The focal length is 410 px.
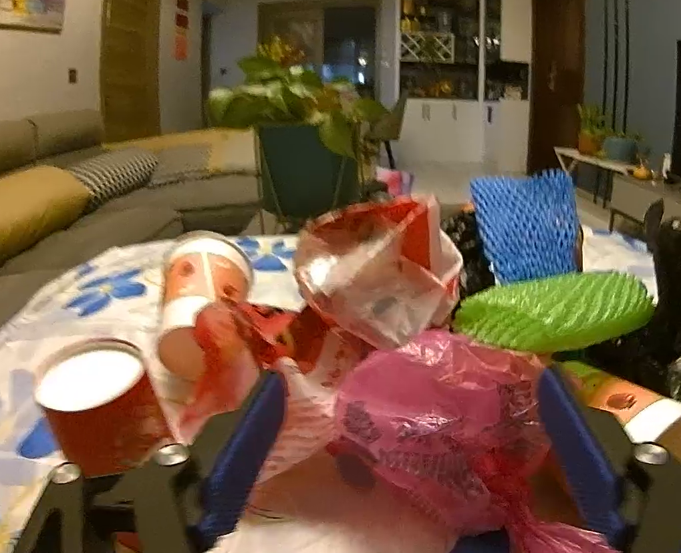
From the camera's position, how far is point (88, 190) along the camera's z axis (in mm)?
1509

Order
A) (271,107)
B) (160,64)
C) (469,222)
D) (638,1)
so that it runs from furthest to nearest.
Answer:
1. (160,64)
2. (638,1)
3. (271,107)
4. (469,222)

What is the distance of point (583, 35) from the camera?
8.335 feet

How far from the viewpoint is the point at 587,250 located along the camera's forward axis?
35.2cm

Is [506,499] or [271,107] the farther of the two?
[271,107]

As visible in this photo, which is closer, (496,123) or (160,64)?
(160,64)

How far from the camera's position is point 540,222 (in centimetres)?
26.4

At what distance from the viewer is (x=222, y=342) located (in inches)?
7.31

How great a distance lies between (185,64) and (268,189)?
3673 mm

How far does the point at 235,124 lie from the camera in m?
0.554

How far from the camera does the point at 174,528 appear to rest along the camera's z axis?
55mm

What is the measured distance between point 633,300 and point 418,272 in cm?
12.0

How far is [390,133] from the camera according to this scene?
3445 mm

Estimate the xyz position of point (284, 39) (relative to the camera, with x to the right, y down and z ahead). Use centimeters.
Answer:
(-77.6, -279.3, 424.6)

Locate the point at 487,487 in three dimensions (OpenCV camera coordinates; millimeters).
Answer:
(53, 82, 135)

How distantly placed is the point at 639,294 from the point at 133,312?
0.354 meters

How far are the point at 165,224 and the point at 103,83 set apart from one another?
1.699 meters

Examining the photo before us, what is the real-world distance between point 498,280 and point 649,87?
273.5 centimetres

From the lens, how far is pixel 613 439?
0.218 ft

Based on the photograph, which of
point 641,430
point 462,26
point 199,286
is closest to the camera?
point 641,430

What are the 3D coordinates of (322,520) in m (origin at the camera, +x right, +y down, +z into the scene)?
(-0.012, 0.108, 0.159)

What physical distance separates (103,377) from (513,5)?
4.722 metres

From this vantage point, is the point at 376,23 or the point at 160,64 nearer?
the point at 160,64
